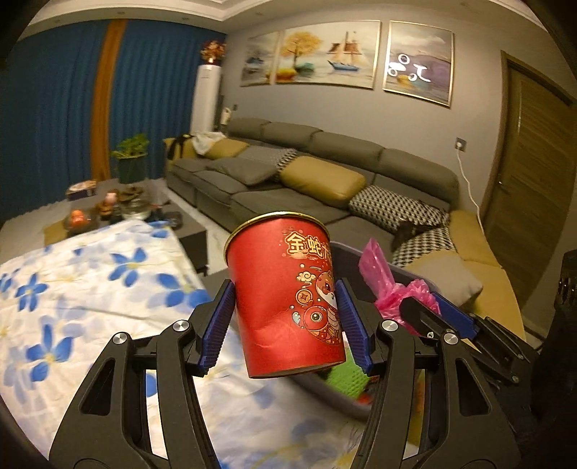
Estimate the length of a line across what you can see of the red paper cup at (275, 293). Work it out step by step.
True span ≈ 5.0 cm
Opposite edges: (236, 300), (334, 285)
Span in the image = √((334 − 236)² + (300 − 285)²) = 99 px
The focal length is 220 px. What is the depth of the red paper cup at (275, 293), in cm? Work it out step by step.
Distance from the camera = focal length × true span ÷ span in the image = 220 × 5.0 ÷ 99 = 11.1 cm
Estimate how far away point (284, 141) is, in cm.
203.9
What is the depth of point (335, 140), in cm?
172.4
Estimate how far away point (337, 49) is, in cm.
156.5
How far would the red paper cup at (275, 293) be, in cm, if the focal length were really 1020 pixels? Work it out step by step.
Distance from the camera = focal length × true span ÷ span in the image = 1020 × 5.0 ÷ 99 = 51.5 cm
